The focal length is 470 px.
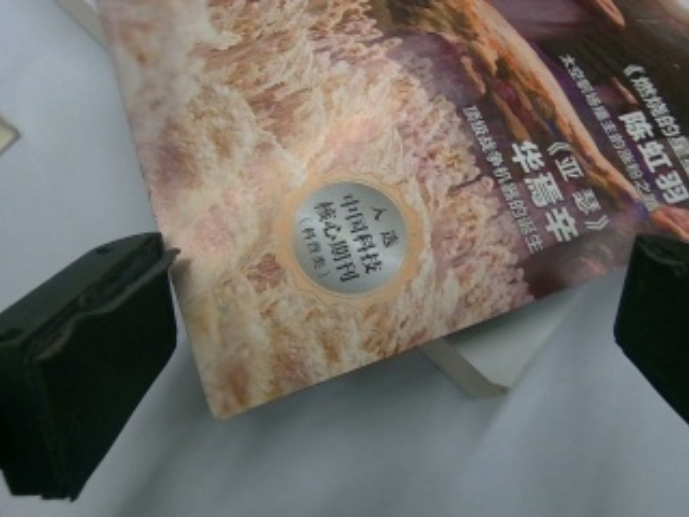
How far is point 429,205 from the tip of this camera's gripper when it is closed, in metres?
0.02

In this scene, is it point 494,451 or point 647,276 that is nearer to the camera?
point 647,276

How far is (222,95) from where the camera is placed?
0.11 m

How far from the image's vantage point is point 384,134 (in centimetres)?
10.9

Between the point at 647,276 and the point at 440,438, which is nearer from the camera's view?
the point at 647,276

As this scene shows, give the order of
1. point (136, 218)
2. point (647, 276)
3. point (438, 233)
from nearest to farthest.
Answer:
point (647, 276), point (438, 233), point (136, 218)

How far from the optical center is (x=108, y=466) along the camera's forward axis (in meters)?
0.11

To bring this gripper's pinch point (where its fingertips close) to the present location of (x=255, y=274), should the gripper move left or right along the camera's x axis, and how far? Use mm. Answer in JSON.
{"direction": "left", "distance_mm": 33}

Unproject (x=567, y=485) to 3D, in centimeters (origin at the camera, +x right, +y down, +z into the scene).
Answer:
(5.5, 5.7, 11.3)

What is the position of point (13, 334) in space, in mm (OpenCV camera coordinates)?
(-41, 10, 60)

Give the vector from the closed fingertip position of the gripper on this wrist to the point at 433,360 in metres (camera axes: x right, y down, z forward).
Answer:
(0.008, 0.024, 0.008)

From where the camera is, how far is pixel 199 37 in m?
0.11

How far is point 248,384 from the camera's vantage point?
0.307 feet

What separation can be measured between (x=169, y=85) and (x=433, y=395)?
3.86 inches

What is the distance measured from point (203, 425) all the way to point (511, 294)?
77 mm

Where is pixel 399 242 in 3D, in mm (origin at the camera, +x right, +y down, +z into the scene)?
(12, -4, 102)

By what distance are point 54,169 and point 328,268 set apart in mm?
85

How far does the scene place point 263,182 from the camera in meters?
0.10

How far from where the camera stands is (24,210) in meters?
0.12

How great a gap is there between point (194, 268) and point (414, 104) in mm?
63

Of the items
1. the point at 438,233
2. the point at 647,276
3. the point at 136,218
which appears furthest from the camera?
the point at 136,218

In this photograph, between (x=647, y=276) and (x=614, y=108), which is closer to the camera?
(x=647, y=276)

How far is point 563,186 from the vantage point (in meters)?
0.11

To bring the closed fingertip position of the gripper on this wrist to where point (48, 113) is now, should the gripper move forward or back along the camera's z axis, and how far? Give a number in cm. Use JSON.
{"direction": "forward", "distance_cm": 2.4}

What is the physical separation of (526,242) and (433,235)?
21 mm

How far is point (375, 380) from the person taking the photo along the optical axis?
0.12 metres
